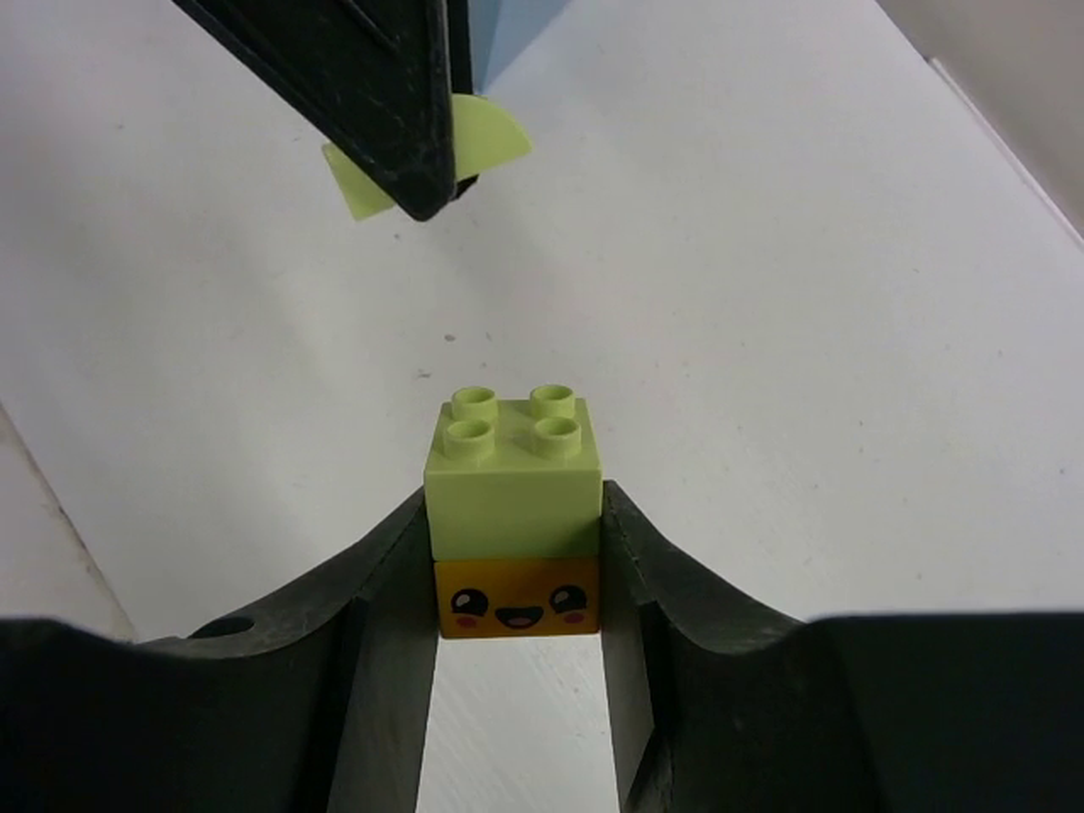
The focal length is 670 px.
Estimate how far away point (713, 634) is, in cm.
6.8
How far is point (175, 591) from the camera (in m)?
0.311
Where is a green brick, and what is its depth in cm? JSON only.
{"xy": [514, 466], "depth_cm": 11.9}
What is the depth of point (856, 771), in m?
0.029
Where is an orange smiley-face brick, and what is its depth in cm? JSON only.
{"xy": [492, 597], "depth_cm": 12.9}
